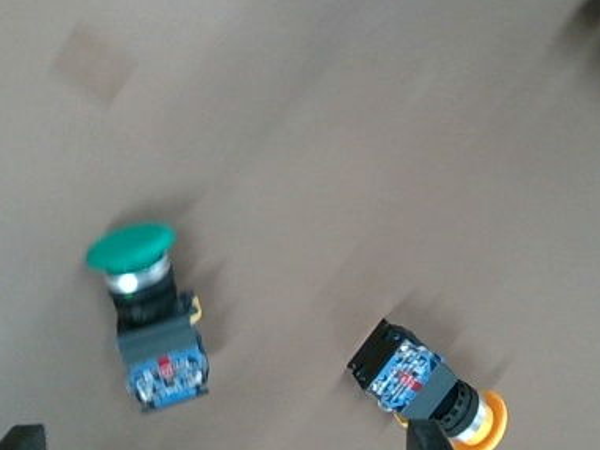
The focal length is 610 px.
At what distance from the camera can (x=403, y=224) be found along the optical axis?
313 mm

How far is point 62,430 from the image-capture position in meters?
0.293

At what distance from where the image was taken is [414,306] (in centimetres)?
32.6

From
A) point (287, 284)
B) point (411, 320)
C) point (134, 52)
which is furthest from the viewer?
point (411, 320)

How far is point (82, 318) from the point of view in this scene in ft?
0.928

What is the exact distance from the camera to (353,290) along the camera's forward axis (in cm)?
31.4

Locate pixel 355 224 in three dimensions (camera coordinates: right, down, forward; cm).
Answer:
(2.7, -0.1, 30.6)

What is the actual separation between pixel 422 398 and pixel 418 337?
0.119ft

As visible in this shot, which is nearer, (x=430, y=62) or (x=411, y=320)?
(x=430, y=62)

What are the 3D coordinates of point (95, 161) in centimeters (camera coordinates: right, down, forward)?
(-9.2, -2.9, 26.7)

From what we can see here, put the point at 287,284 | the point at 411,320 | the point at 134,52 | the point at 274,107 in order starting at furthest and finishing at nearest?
1. the point at 411,320
2. the point at 287,284
3. the point at 274,107
4. the point at 134,52

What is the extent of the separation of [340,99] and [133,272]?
0.409 feet

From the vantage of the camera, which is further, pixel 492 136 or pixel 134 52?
pixel 492 136

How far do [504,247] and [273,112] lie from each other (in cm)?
14.5

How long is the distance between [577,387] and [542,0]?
0.219m

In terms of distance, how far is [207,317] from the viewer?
298mm

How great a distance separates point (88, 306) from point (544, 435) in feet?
0.884

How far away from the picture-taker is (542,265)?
33.9 cm

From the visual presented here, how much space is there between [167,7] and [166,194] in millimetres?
83

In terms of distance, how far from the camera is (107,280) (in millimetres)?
258

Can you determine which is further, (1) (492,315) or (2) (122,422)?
(1) (492,315)

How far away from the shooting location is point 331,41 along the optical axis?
28.1 cm

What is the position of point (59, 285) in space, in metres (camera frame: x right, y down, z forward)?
(-0.111, 0.028, 0.276)
